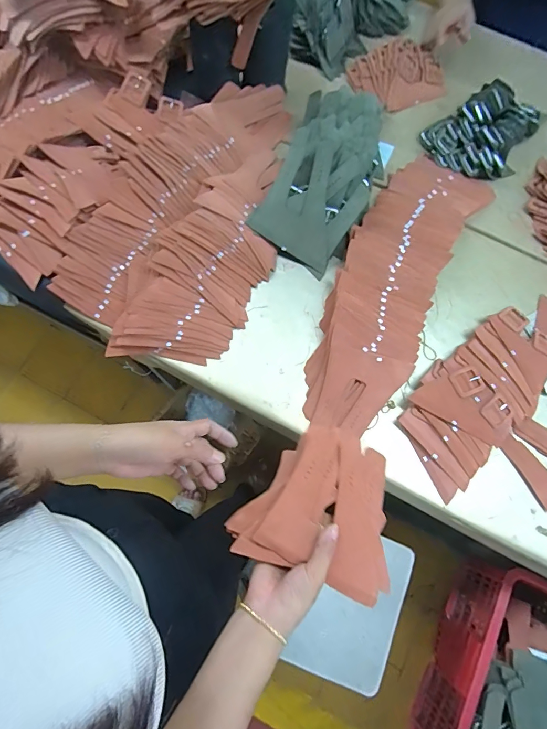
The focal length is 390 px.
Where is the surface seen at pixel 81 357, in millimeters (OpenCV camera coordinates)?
(-692, -24, 1418)

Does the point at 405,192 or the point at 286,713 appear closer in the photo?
the point at 405,192

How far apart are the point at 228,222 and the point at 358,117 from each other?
12.57 inches

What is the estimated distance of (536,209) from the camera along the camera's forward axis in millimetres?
780

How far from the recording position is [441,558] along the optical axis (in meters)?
1.270

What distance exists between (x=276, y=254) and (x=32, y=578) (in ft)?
2.064

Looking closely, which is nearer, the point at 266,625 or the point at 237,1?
the point at 266,625

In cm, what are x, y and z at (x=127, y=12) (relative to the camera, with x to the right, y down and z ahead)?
(-26.6, -64.0, 71.7)

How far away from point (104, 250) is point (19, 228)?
0.142m

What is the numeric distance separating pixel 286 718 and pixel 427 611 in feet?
1.707

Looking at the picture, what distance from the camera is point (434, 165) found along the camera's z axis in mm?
786

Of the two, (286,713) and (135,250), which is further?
(286,713)

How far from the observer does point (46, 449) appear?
374 millimetres

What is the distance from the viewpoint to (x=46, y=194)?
2.211 ft

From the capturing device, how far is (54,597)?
24.3 cm

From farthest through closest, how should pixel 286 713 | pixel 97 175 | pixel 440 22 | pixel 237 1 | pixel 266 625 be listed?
pixel 286 713, pixel 440 22, pixel 97 175, pixel 237 1, pixel 266 625

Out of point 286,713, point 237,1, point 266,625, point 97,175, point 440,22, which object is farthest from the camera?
point 286,713

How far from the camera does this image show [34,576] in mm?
240

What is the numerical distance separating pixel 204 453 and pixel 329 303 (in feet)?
1.355

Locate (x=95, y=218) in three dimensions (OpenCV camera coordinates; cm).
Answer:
(-30.5, -25.0, 67.5)

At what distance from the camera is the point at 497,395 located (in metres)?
0.663

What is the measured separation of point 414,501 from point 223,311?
460mm

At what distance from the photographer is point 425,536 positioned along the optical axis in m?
1.305
